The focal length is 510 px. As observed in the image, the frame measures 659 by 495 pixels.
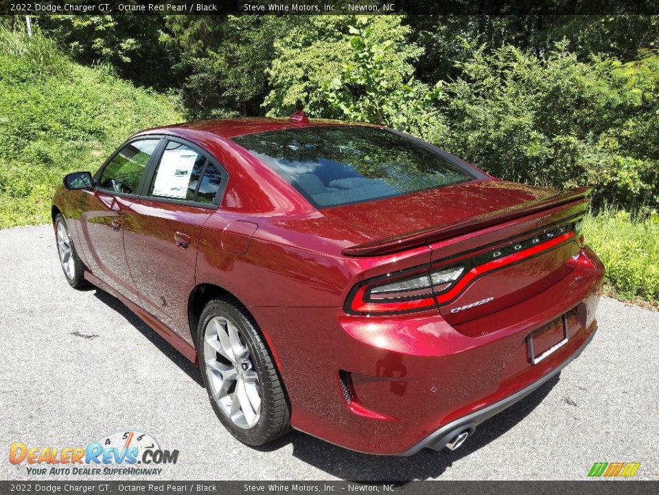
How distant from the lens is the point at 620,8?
14.5 meters

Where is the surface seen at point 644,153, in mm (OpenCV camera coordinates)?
(3956, -1178, 6359)

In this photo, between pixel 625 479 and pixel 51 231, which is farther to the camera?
pixel 51 231

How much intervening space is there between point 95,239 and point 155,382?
4.69ft

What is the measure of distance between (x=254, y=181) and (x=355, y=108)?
21.1 feet

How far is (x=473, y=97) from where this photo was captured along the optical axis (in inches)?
292

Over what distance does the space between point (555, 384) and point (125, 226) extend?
2.91 meters

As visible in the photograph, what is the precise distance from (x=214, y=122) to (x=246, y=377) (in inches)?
74.3

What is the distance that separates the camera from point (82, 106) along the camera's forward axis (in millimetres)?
16484

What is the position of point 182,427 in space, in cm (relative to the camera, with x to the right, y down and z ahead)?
(-80, 97, 274)

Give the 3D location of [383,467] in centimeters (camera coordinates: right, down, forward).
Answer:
(25, 103, 237)

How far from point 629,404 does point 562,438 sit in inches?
22.3

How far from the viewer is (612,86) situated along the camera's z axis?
20.7ft

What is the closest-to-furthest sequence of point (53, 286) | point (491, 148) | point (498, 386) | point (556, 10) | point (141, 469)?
point (498, 386)
point (141, 469)
point (53, 286)
point (491, 148)
point (556, 10)

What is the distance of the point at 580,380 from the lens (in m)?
3.04

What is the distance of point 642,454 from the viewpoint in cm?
240

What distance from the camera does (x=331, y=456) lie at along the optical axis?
2473 millimetres

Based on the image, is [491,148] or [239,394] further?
[491,148]

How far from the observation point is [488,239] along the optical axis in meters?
2.03

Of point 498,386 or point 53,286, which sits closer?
point 498,386

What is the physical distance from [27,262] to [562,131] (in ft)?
22.8

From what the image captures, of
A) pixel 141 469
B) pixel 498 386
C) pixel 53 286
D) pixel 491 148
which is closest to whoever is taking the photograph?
pixel 498 386

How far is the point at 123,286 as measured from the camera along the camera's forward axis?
12.2ft
